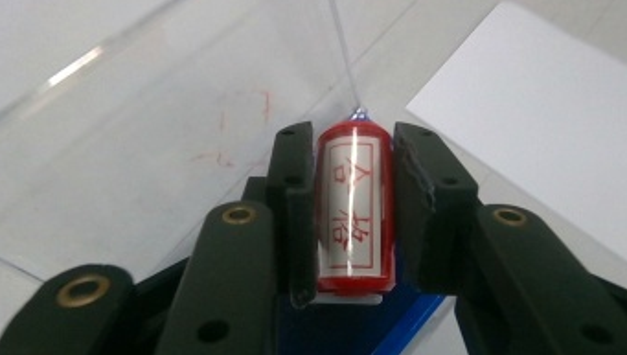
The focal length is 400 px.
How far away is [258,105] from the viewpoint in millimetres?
211

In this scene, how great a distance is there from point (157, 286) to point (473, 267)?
0.062 meters

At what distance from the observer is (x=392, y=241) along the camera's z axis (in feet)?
0.341

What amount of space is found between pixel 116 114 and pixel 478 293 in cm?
19.6

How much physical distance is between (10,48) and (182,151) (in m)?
0.121

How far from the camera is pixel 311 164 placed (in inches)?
3.74

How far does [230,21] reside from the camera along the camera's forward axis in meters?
0.234

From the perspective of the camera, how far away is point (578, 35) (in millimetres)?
228

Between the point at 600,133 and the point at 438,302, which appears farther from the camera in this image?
the point at 600,133

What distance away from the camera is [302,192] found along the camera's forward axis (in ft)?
0.275

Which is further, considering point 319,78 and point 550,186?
point 319,78

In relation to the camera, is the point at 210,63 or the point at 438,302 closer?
the point at 438,302

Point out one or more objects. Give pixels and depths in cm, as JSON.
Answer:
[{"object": "red stamp", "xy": [355, 216], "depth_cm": 10.2}]

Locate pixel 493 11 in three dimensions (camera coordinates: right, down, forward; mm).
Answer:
(106, -97, 235)

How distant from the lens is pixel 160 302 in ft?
0.245

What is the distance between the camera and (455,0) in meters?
0.239

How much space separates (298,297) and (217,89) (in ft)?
0.497

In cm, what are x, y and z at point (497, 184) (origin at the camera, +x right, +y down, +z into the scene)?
(8.9, 0.4, 19.1)
